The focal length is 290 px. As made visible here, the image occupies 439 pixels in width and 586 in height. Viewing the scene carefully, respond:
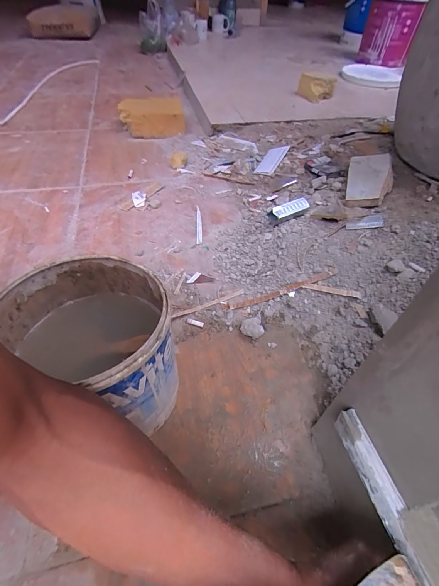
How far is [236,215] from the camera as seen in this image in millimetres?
718

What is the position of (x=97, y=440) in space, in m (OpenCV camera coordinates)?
(-0.089, 0.108, 0.215)

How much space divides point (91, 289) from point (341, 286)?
0.41 metres

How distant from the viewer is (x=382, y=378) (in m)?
0.24

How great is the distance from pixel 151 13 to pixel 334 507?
2081mm

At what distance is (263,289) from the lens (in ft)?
1.84

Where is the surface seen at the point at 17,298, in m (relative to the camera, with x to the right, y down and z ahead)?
(-0.229, 0.007, 0.339)

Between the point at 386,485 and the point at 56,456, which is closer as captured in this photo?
the point at 56,456

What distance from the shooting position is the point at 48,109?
1128 mm

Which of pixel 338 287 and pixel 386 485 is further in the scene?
pixel 338 287

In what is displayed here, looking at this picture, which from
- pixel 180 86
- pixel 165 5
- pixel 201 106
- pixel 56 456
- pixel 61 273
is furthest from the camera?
pixel 165 5

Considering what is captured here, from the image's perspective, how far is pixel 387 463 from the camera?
256mm

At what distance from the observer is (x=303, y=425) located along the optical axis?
0.41 meters

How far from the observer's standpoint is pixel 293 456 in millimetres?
383

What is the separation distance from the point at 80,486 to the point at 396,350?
0.25 m

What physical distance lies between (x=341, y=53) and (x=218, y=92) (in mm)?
961

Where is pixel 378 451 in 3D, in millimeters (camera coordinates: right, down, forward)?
(145, 144, 264)

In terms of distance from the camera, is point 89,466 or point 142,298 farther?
point 142,298

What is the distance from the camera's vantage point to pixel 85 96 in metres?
1.20

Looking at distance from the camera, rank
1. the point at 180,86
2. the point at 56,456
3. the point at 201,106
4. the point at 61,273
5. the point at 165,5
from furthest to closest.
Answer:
the point at 165,5
the point at 180,86
the point at 201,106
the point at 61,273
the point at 56,456

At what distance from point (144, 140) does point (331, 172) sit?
0.59m

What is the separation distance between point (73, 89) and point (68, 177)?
27.97 inches

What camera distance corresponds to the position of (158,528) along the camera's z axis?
0.21 meters
